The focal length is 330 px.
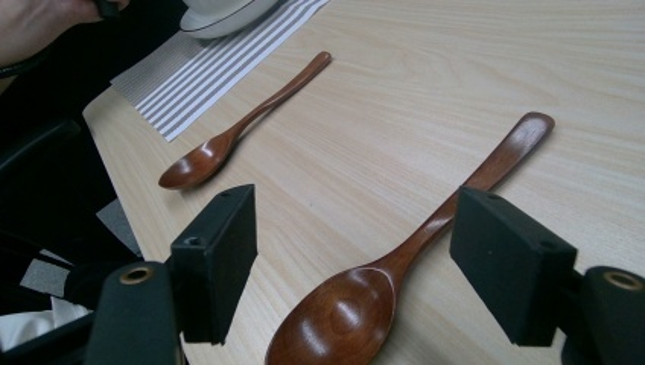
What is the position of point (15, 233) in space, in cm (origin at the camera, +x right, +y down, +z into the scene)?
(-37.6, 6.3, 40.4)

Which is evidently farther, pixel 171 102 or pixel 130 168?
pixel 171 102

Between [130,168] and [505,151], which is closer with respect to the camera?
[505,151]

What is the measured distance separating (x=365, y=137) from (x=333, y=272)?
0.10 meters

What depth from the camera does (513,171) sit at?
0.17 meters

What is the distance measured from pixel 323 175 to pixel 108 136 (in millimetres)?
335

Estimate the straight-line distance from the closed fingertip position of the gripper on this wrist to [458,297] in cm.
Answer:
7.1

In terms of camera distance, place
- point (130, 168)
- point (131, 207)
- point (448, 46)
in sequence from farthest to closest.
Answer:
point (130, 168) > point (131, 207) > point (448, 46)

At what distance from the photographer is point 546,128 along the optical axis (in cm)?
16.5

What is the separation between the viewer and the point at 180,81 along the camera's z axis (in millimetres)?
420

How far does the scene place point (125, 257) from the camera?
0.49 metres

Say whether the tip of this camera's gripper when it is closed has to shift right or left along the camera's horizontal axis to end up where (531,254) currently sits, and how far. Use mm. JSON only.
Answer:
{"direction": "right", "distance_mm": 34}

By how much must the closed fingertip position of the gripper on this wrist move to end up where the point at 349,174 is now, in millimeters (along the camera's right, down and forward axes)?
(8, -12, 97)

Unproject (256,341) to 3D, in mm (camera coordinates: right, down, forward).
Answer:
(-33, 80, 166)

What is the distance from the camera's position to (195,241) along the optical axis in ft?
0.23

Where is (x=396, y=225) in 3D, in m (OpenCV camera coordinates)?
(0.039, 0.023, 0.174)

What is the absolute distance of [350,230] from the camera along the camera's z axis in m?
0.18

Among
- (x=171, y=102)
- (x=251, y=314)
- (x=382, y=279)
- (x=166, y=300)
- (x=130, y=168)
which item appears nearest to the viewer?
(x=166, y=300)

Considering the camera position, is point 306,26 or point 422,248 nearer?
point 422,248

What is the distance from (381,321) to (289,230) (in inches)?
3.18

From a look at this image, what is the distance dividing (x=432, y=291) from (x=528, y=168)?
0.259ft

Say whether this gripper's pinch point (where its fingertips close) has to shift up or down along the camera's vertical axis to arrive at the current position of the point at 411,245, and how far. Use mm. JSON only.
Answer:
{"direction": "down", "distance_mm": 23}

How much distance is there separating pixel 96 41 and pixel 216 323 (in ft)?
2.14

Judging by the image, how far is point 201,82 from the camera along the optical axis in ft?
1.28

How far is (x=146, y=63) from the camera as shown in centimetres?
52.9

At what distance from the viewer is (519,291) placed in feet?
0.23

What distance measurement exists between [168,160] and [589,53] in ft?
1.08
